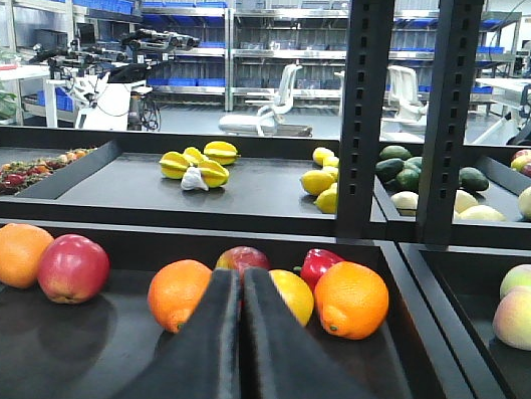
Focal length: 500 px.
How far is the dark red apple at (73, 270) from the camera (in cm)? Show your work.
Physical span: about 9.4 cm
Edges: (73, 234), (73, 303)
Apparent span = 303 - 234 = 69 px
Depth = focal length * physical span / apparent span = 500 * 9.4 / 69 = 68.1 cm
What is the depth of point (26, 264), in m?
0.712
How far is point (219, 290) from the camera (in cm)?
10.3
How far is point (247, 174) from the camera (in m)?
1.382
